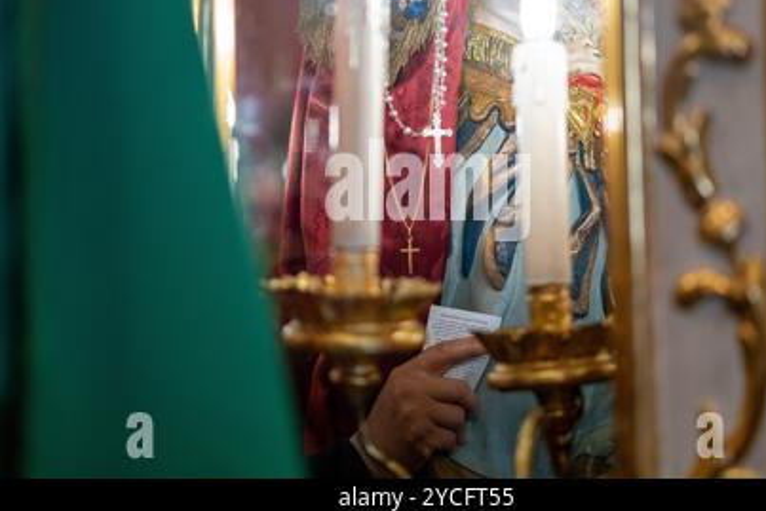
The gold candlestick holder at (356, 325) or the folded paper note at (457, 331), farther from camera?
folded paper note

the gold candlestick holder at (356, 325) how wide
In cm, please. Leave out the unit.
9.4

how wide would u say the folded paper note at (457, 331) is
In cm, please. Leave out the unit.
6.4

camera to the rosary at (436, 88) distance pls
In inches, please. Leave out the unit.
47.8

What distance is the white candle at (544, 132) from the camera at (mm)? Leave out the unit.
977

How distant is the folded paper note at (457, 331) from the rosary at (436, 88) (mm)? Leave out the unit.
194

